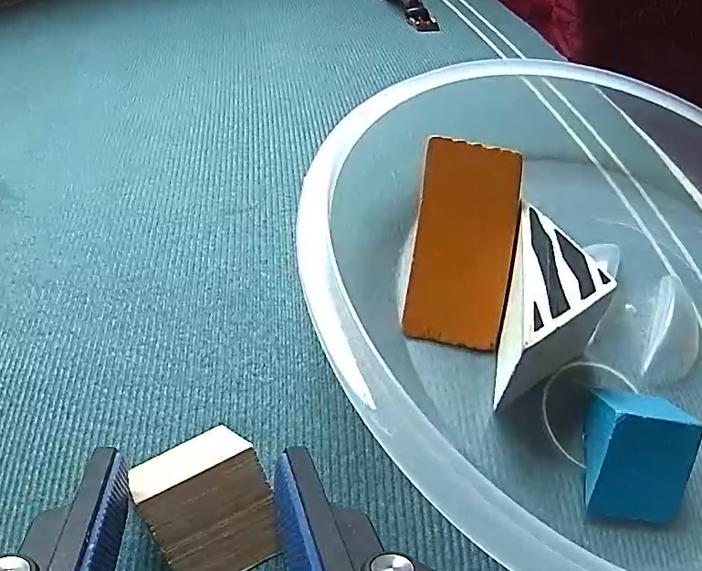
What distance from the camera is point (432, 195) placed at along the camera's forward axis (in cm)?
16.6

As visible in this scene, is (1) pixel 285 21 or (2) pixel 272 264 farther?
(1) pixel 285 21

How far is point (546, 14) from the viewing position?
0.365 m

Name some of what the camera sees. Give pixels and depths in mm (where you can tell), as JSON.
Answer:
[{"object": "clear bowl", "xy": [385, 406]}, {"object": "pale block", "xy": [207, 511], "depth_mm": 113}]

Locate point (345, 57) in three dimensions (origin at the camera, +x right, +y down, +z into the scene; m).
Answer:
(0.002, -0.129, 0.303)

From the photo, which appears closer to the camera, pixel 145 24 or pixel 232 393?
pixel 232 393

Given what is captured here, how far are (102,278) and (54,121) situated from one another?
0.433 ft

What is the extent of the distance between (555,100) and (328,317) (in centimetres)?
17.4

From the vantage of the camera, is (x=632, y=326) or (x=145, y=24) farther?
(x=145, y=24)

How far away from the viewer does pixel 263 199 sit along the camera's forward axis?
8.34 inches

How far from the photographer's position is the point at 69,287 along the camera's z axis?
0.177 m

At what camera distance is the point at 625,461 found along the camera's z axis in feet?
0.422

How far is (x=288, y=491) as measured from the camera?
10.4 cm

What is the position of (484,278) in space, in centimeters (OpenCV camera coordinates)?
(4.0, -0.2, 16.5)

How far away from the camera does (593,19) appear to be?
1.077 feet

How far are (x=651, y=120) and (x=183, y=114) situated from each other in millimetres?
226

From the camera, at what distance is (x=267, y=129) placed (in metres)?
0.247

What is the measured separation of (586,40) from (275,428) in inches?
13.30
